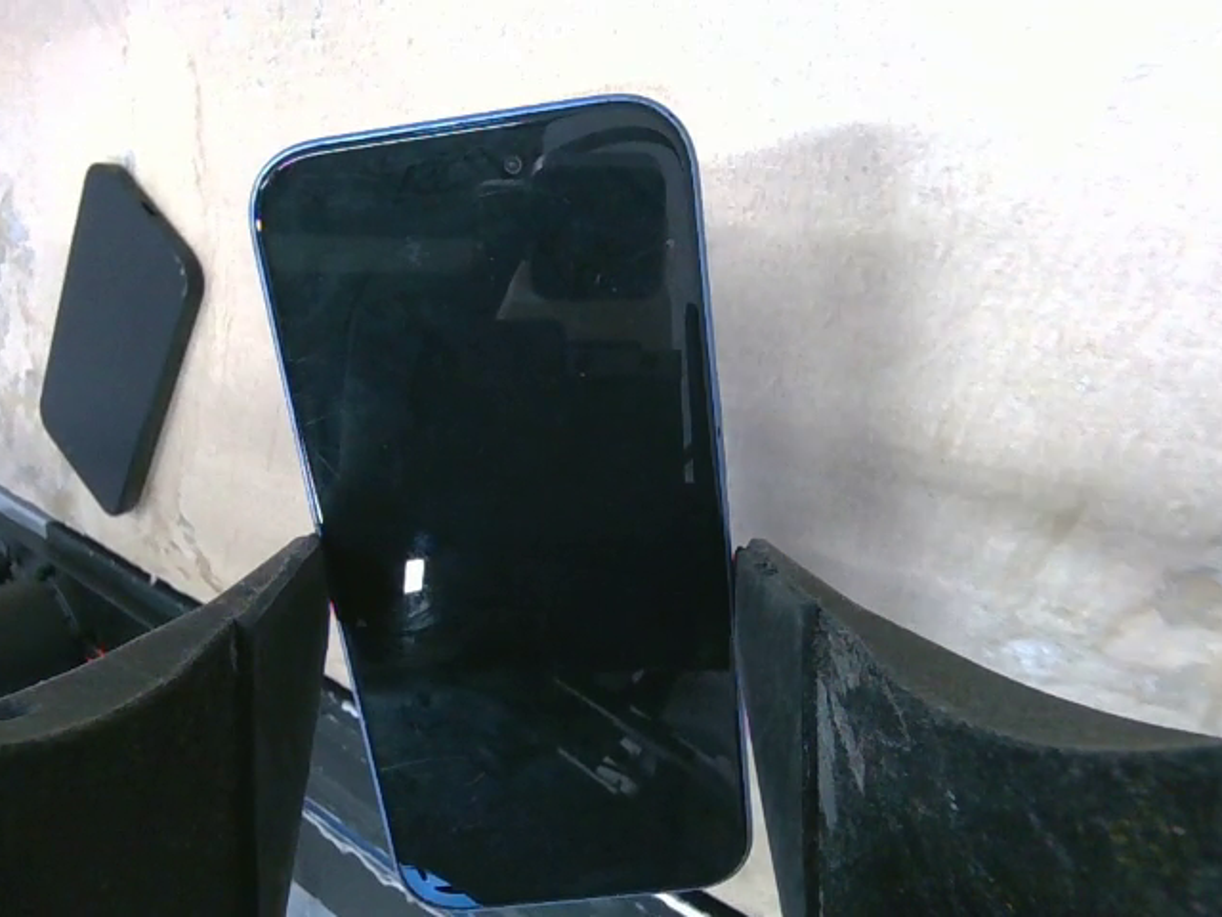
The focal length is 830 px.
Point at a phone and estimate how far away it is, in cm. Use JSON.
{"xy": [480, 243], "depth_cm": 12.9}
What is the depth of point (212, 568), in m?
0.351
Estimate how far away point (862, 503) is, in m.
0.176
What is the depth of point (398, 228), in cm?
12.9
